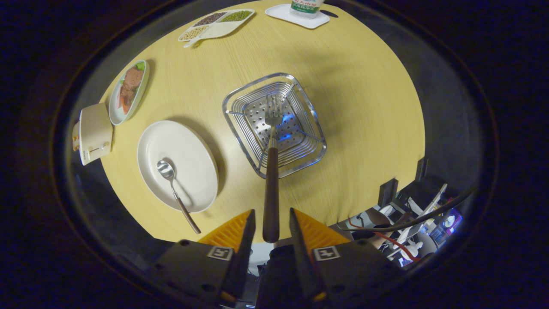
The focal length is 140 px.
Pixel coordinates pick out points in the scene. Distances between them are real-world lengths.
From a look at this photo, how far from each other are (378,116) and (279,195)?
0.275 metres

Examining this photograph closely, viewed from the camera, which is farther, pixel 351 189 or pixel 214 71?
pixel 351 189

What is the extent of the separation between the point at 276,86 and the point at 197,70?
0.552 ft

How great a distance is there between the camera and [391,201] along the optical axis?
272mm

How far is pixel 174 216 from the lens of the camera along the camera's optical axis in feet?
0.922

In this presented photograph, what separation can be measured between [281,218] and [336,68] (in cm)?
36.8

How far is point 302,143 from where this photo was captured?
22.4 centimetres

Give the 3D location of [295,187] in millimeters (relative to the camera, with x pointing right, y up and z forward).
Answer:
(34, -59, 259)

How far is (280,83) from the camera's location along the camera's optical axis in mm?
173

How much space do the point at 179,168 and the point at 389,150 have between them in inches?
17.93

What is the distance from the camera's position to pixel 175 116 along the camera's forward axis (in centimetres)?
20.7

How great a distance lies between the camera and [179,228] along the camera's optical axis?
0.974ft

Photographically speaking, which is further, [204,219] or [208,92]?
[204,219]

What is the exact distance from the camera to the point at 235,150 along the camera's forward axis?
23.3 centimetres

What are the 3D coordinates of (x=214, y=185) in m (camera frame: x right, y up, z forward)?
(-0.111, -0.051, 0.225)

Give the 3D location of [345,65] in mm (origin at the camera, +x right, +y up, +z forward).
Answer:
(132, 211, 189)

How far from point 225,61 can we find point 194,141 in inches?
7.11

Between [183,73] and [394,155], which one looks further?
[394,155]

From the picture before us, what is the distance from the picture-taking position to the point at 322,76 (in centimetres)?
19.8

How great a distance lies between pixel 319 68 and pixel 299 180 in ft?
0.800

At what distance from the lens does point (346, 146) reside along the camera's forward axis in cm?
23.9
